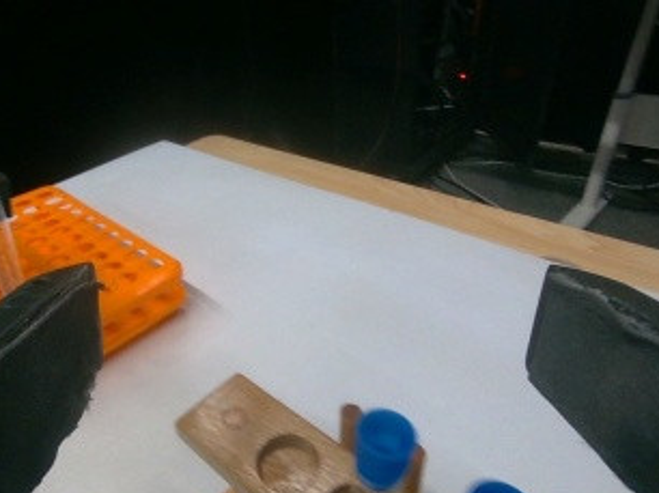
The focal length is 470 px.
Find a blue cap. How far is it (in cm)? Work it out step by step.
Position in the image: (386, 433)
Opposite edges: (386, 410), (386, 489)
Apparent size = 489 - 410 = 79 px
True size: about 2.1 cm
Depth = focal length * true size / apparent size = 470 * 2.1 / 79 = 12.5 cm
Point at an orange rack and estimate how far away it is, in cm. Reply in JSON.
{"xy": [65, 235], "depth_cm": 40.3}
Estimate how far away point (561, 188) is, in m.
1.724
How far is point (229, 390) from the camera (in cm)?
19.4
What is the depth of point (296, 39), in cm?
161.2
